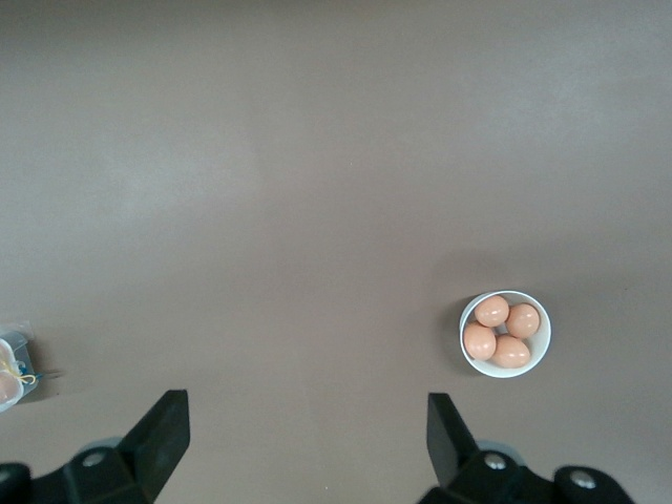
[INFO] camera depth of the point at (322, 68): 20.8 in
[INFO] the point at (540, 364) depth (from camera): 22.7 in
[INFO] point-to-point distance the point at (153, 320)–the point at (158, 116): 11.2 in
[INFO] line length the point at (212, 399) to the point at (540, 364): 18.8 in
[INFO] the point at (558, 255) camera depth: 21.8 in
[INFO] dist the point at (491, 436) to the point at (558, 255): 11.0 in
